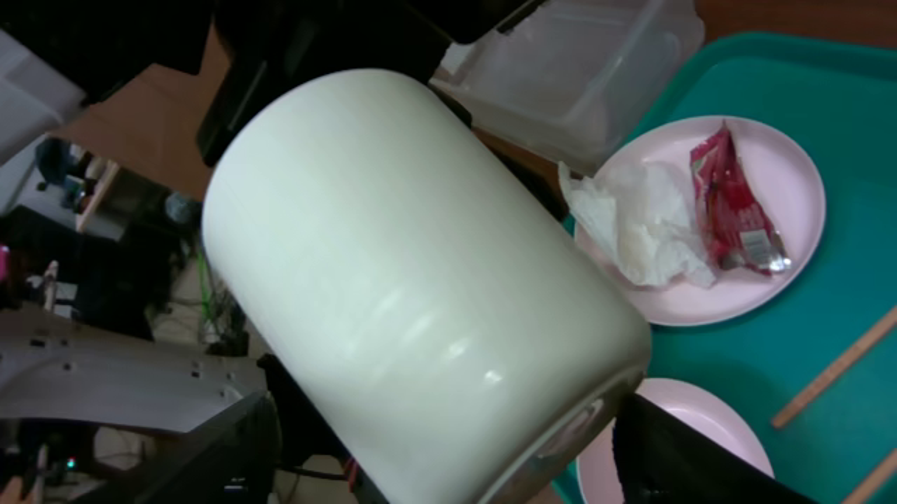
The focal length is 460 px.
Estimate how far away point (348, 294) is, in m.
0.087
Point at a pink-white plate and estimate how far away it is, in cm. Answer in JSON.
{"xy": [680, 303], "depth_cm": 36.3}
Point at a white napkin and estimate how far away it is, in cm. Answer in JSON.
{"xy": [631, 203], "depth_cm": 41.4}
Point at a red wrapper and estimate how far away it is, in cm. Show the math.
Position in the image: (743, 240)
Opposite edges: (698, 222), (754, 196)
Apparent span = sqrt((754 - 698)**2 + (222 - 196)**2) = 62 px
Physical span ~ 5.0 cm
Depth = focal length * physical span / apparent span = 460 * 5.0 / 62 = 37.1 cm
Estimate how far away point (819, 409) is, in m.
0.290
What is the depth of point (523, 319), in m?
0.079
